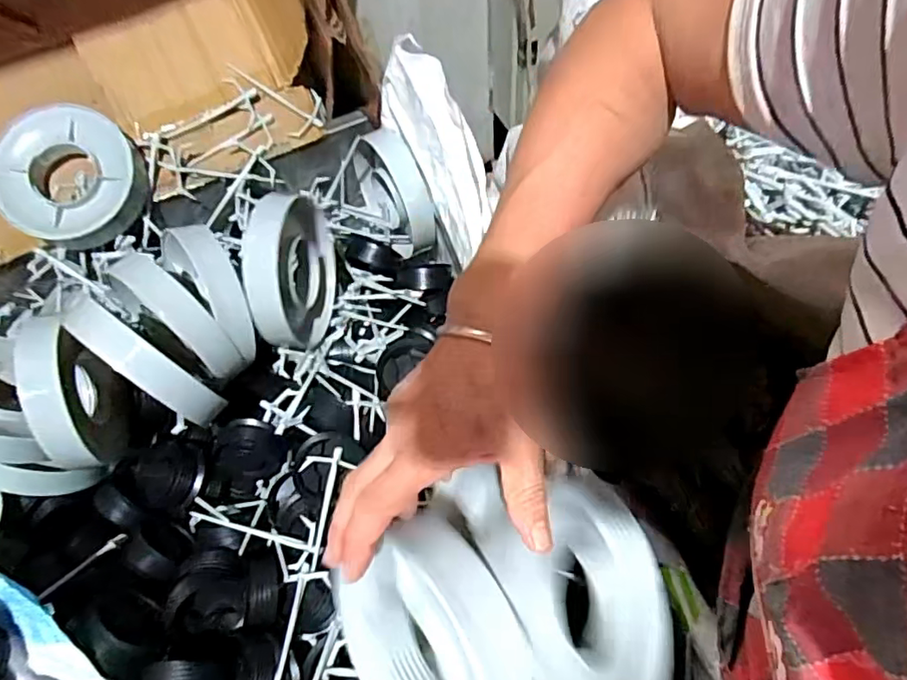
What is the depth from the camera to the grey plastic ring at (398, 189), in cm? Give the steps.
Edge pixels: (373, 130), (423, 250)
True size across the line of sight: about 16.9 cm
Size in the image = sqrt((423 - 373)^2 + (250 - 130)^2) = 130 px
Focal length: about 570 px
Distance from the camera = focal length * true size / size in the image = 570 * 16.9 / 130 = 74.1 cm
